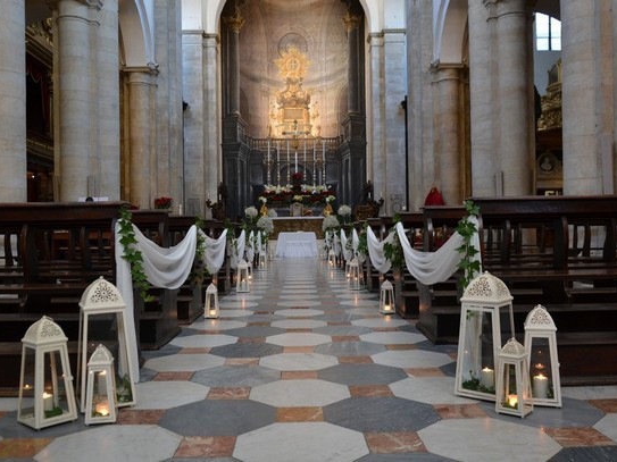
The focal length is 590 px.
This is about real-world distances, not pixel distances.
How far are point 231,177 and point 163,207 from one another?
14.6m

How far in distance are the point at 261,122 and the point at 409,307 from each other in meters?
28.5

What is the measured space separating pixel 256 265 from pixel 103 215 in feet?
41.1

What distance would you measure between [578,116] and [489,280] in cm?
533

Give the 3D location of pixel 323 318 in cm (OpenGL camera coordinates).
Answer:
(18, -105, -701)

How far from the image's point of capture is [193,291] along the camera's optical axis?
7188 millimetres

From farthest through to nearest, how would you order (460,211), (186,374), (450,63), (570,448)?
(450,63) > (460,211) > (186,374) > (570,448)

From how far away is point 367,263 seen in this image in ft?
33.6

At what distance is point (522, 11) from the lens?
1093cm

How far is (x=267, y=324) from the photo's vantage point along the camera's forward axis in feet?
21.8

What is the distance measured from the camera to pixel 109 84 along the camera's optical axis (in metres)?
12.4

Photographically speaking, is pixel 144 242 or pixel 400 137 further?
pixel 400 137

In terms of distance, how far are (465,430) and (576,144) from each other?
5956mm

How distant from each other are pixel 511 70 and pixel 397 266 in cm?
577

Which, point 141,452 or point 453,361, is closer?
point 141,452

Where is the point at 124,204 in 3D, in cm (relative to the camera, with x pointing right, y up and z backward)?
(-133, 19, -422)

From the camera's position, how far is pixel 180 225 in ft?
26.0

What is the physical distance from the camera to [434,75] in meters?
16.2

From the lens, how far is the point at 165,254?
17.9 ft

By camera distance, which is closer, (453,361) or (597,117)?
(453,361)

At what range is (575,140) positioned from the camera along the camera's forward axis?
25.8ft

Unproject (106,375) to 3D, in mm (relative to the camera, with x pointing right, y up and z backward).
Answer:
(-1126, -803, -3252)

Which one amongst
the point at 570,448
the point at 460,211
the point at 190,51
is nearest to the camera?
the point at 570,448
